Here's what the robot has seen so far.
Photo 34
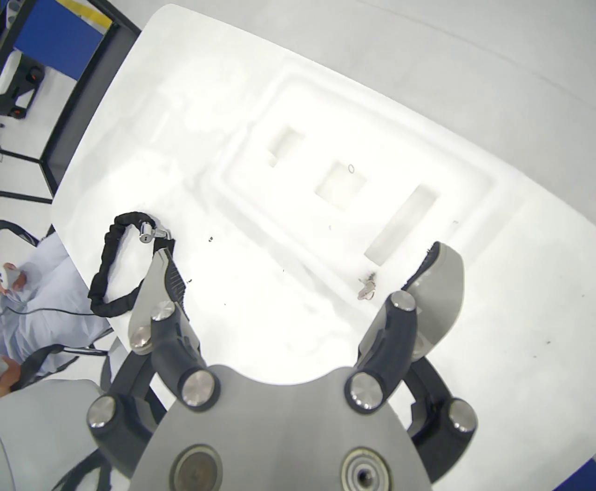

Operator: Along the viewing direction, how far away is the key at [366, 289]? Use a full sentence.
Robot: From the viewpoint of this photo, the key at [366, 289] is 24.4 cm away.
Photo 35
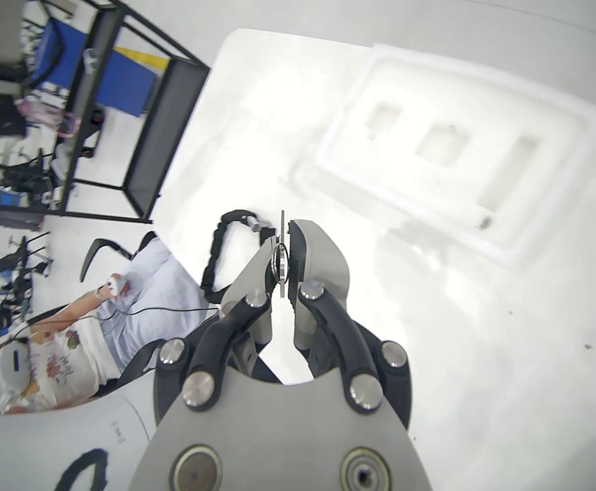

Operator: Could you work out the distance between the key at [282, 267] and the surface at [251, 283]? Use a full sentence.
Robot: From the key at [282, 267] to the surface at [251, 283] it is 2.2 cm.
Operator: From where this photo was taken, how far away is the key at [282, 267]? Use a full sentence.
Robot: The z-distance from the camera to the key at [282, 267] is 11.3 cm.
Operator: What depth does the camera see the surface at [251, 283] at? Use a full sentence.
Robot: The distance from the camera to the surface at [251, 283] is 9.6 cm.
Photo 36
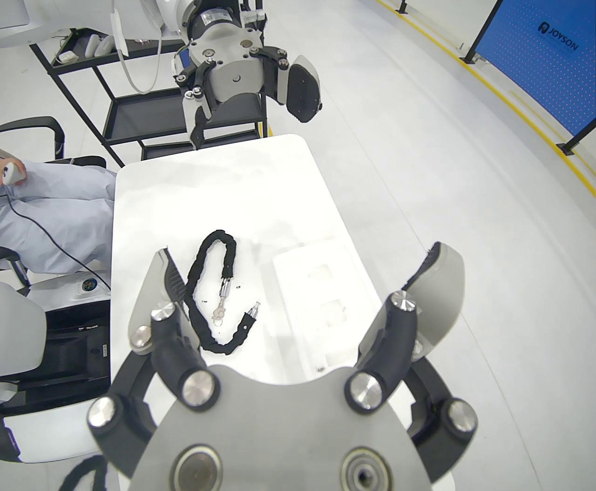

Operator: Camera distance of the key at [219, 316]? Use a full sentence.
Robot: Looking through the camera, the key at [219, 316] is about 48.7 cm away.
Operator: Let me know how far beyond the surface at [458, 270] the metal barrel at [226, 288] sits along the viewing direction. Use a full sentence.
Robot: Relative to the surface at [458, 270], the metal barrel at [226, 288] is further back by 43.5 cm.
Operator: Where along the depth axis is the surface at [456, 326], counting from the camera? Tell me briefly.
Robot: The depth at the surface at [456, 326] is 105.8 cm.
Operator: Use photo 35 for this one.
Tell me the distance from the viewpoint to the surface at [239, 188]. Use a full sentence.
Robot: The estimated depth of the surface at [239, 188] from the camera is 50.9 cm.
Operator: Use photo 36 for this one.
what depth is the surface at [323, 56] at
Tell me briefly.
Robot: The surface at [323, 56] is at a depth of 214.7 cm.
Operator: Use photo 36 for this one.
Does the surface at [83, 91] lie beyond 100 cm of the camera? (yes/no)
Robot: Yes.
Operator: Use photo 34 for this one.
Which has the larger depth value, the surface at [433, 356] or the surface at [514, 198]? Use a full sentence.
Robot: Of the surface at [433, 356] and the surface at [514, 198], the one farther from the camera is the surface at [433, 356].
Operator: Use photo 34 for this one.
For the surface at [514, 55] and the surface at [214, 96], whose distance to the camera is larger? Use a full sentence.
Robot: Between the surface at [214, 96] and the surface at [514, 55], the one that lies farther from the camera is the surface at [514, 55].
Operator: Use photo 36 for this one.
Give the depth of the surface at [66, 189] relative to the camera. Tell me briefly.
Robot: The depth of the surface at [66, 189] is 69.4 cm.
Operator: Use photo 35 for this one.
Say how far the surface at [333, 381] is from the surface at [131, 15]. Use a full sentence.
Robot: In the real scene, the surface at [333, 381] and the surface at [131, 15] are separated by 106.8 cm, point to point.
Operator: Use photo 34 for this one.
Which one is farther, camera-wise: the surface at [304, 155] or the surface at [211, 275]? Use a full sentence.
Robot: When the surface at [304, 155] and the surface at [211, 275] are compared by camera distance, the farther is the surface at [211, 275].
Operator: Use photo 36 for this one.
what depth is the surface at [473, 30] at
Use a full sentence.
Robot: The photo places the surface at [473, 30] at a depth of 222.3 cm.
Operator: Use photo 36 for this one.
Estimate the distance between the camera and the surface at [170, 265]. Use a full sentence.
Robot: The distance between the camera and the surface at [170, 265] comes out to 10.4 cm.
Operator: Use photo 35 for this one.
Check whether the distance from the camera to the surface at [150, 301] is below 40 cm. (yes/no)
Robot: No.
